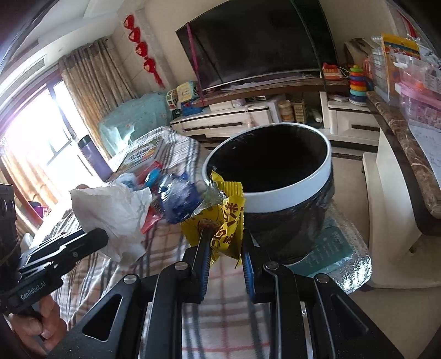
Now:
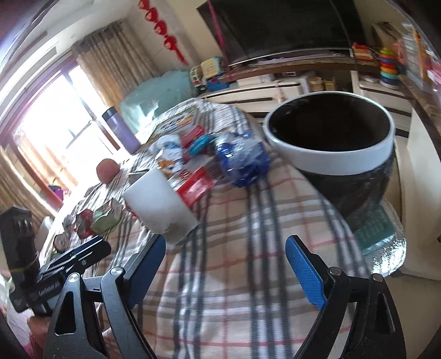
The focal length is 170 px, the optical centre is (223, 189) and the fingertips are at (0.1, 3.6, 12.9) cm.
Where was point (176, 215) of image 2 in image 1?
[129, 244]
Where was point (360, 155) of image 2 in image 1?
[286, 191]
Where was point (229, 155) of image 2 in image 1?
[164, 197]
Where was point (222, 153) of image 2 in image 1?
[161, 194]
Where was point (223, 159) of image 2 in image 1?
[161, 200]
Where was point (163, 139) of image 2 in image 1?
[121, 178]
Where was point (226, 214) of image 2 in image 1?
[164, 244]
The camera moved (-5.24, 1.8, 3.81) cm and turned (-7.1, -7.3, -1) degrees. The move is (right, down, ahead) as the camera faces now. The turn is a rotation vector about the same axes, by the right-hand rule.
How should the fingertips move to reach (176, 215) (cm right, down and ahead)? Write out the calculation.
In image 1: (129, 244)
Lens distortion: too large to triangulate
Estimated depth ≈ 16.7 cm
Right of the camera ≈ -4.8 cm
Down from the camera ≈ 2.7 cm
Offset = (right, down, depth) - fingertips = (-4.8, 2.7, 16.7) - (0.1, 3.6, 12.9) = (-4.9, -0.9, 3.8) cm
Between the fingers? no
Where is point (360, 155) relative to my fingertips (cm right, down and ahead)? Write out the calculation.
In image 1: (286, 191)
Lens distortion: too large to triangulate
Estimated depth ≈ 11.9 cm
Right of the camera ≈ 12.9 cm
Down from the camera ≈ -3.2 cm
Offset = (right, down, depth) - fingertips = (12.9, -3.2, 11.9) - (0.1, 3.6, 12.9) = (12.8, -6.8, -1.0) cm
Between the fingers? no
